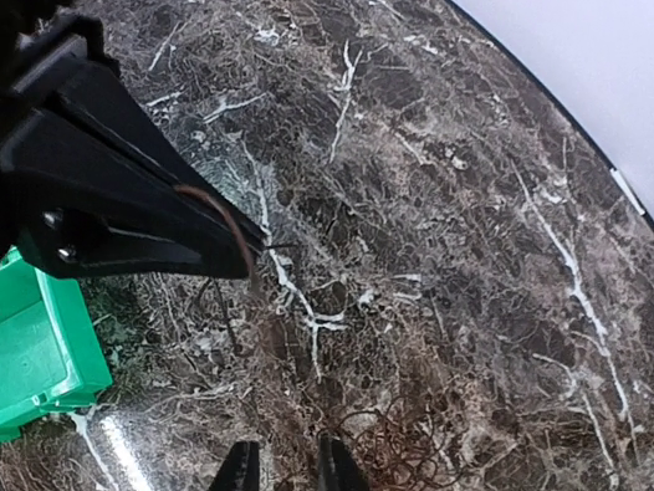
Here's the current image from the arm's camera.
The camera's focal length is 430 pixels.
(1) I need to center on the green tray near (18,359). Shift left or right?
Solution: Left.
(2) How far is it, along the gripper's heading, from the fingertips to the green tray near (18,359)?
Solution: ~0.188 m.
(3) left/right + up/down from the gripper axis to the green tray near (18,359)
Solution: Left: 0.249 m, down: 0.153 m.
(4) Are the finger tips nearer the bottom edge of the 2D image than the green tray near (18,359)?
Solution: Yes.
